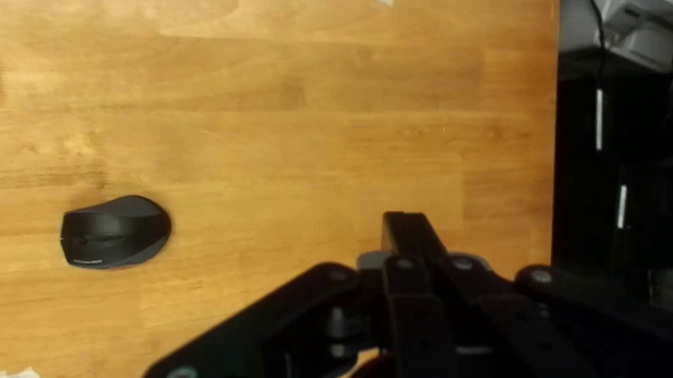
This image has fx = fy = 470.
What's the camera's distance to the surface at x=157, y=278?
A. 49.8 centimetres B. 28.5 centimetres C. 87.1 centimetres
A
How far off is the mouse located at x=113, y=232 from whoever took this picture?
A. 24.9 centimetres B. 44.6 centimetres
B
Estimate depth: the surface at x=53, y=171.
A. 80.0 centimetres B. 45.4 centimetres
B
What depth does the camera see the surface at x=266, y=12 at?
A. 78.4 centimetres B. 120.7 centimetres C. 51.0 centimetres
C
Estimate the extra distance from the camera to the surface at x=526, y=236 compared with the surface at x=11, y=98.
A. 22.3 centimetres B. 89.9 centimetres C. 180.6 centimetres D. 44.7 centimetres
A
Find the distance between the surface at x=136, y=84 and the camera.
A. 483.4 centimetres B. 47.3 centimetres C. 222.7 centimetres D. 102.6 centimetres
B
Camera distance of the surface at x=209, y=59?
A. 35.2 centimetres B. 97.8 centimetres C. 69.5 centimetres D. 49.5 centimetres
D
